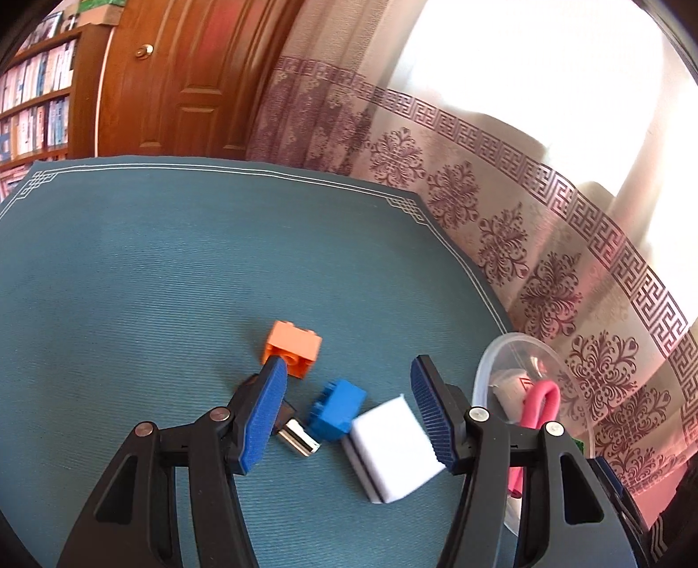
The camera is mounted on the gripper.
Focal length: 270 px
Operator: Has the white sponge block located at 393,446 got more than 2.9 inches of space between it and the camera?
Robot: yes
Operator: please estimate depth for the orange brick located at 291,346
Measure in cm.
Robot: 16.3 centimeters
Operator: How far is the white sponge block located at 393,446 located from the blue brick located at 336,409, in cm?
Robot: 4.2 centimeters
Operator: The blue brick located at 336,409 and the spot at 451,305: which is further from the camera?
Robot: the spot at 451,305
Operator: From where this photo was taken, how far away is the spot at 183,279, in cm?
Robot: 19.8 centimeters
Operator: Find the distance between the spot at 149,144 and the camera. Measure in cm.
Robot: 83.0 centimeters
